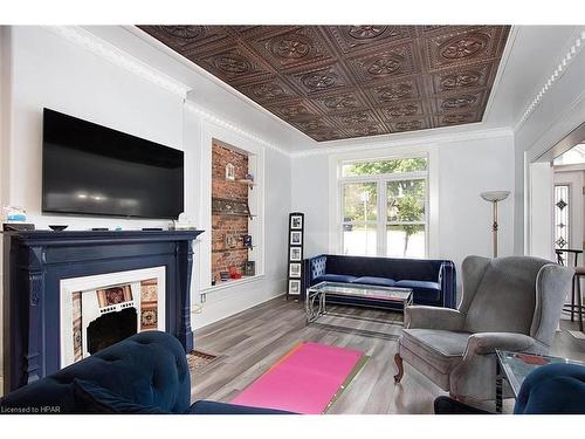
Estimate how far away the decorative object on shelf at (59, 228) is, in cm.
199.7
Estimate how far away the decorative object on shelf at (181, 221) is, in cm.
305.8
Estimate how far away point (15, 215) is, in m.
1.85
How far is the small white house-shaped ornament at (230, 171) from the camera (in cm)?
452.5
